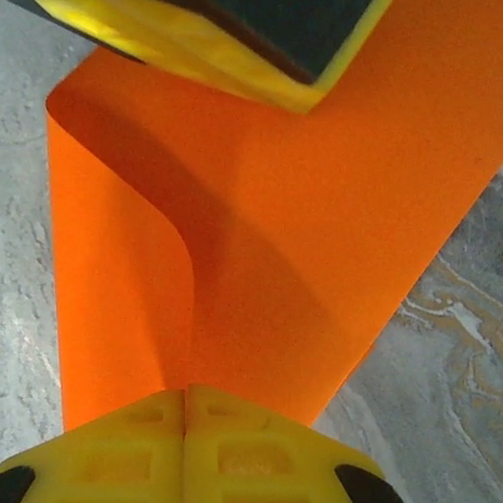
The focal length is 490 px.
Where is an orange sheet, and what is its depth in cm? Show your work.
Position in the image: (243, 240)
Opposite edges: (52, 181), (495, 172)
Size in the image = √((495 − 52)² + (181 − 172)²) = 443 px
True size ≈ 10.2 cm
Depth = focal length × true size / size in the image = 490 × 10.2 / 443 = 11.3 cm
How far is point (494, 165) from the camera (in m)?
0.103
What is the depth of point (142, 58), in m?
0.111
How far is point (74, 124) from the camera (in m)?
0.123
